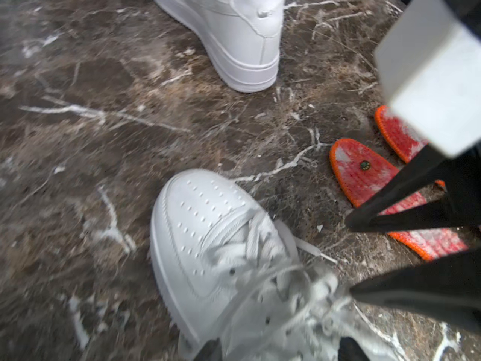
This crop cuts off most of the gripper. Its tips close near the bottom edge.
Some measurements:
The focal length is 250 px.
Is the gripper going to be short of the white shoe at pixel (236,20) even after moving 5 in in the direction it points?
yes
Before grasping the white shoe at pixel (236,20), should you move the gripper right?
no
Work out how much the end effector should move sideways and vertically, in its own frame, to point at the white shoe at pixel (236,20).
left: 1.6 in; up: 5.1 in
